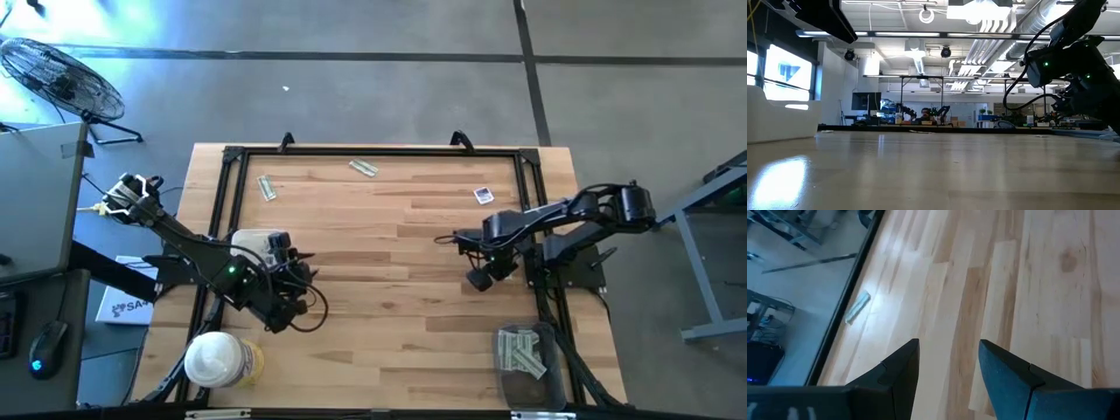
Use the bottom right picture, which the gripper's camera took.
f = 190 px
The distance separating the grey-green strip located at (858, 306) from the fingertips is 41.5 cm.
